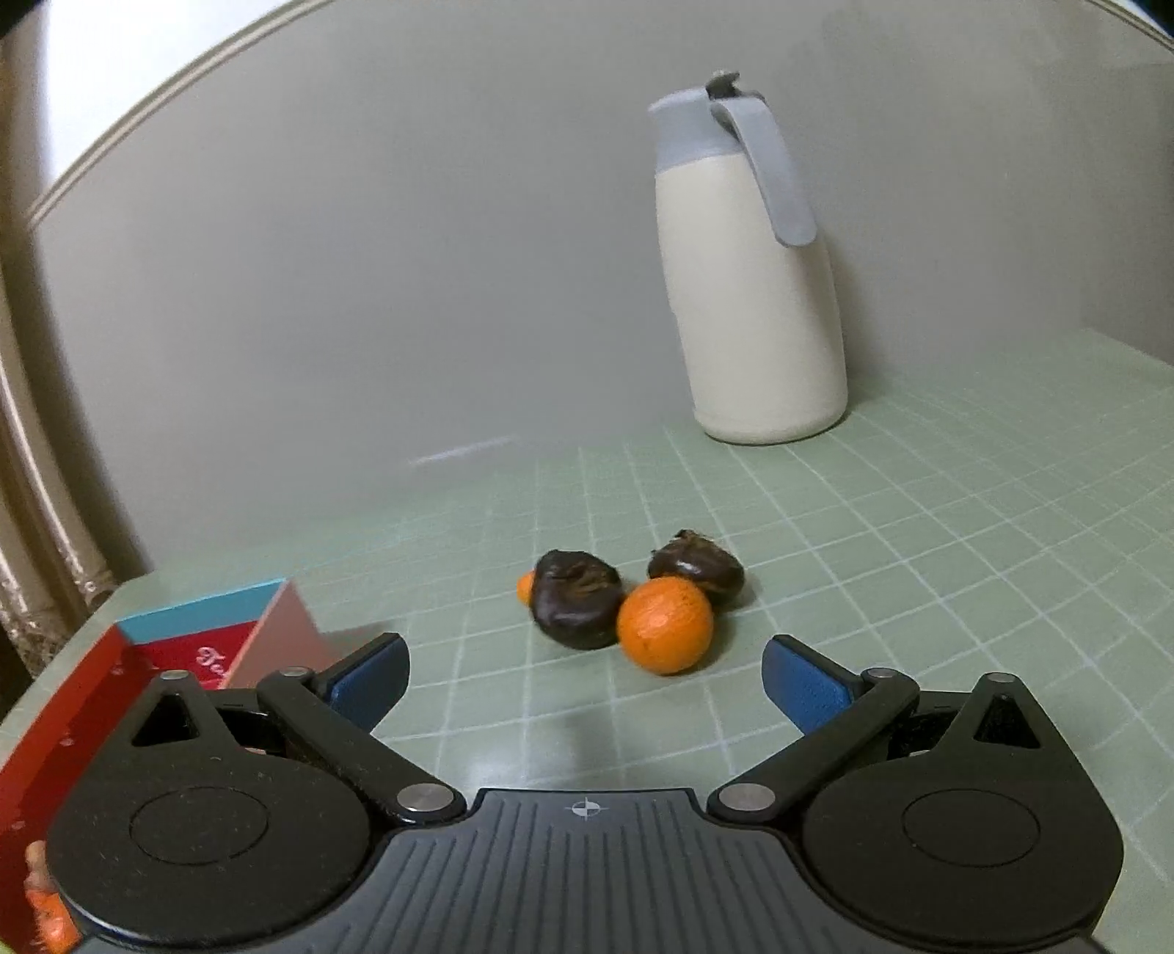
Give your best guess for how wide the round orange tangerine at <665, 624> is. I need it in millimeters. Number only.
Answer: 38
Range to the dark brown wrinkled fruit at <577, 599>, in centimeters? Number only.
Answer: 24.1
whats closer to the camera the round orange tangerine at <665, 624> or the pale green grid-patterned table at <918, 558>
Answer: round orange tangerine
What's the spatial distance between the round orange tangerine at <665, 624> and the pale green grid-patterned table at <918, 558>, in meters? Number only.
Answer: 0.135
